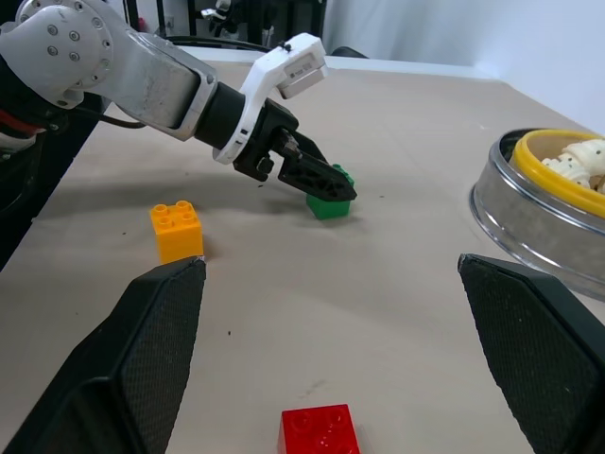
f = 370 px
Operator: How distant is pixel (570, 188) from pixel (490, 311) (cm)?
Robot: 28 cm
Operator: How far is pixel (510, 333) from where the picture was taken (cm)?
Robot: 8 cm
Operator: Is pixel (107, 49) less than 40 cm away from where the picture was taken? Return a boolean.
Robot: true
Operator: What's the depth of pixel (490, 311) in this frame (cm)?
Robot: 9 cm
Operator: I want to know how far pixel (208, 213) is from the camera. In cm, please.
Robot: 32 cm
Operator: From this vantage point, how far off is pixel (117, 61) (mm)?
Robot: 235 mm
